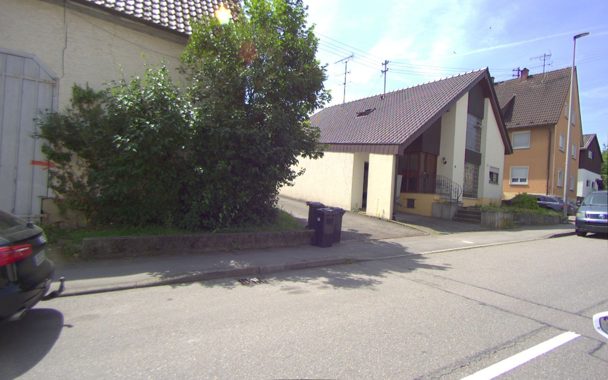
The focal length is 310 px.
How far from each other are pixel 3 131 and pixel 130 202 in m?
2.81

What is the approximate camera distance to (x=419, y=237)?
969cm

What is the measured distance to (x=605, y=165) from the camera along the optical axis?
134 feet

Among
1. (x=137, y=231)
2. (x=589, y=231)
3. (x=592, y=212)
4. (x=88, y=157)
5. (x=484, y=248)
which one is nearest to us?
(x=137, y=231)

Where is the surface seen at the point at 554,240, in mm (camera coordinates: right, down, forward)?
(8590, 1617, 10803)

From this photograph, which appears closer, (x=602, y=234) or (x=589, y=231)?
(x=602, y=234)

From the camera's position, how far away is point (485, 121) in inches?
758

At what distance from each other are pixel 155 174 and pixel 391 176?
29.7 feet

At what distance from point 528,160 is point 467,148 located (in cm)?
1103

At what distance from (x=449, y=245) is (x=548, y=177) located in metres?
21.0

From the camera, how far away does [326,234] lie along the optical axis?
7873mm

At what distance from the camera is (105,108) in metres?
6.25

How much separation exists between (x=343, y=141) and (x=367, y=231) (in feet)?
21.0

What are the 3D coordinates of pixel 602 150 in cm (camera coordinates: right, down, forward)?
(3998, -541, 4206)

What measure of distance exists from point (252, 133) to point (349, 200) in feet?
28.9

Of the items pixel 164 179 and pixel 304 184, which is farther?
pixel 304 184

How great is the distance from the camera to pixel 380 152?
43.4ft

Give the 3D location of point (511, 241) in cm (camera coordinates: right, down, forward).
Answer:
(696, 159, 1055)

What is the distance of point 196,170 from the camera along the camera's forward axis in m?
6.58

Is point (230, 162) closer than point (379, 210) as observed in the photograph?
Yes

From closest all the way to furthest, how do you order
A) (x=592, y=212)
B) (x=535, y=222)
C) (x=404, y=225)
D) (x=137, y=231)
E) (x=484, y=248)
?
(x=137, y=231) → (x=484, y=248) → (x=404, y=225) → (x=592, y=212) → (x=535, y=222)

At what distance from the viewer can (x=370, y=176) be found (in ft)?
44.9

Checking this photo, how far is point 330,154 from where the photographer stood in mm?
16220
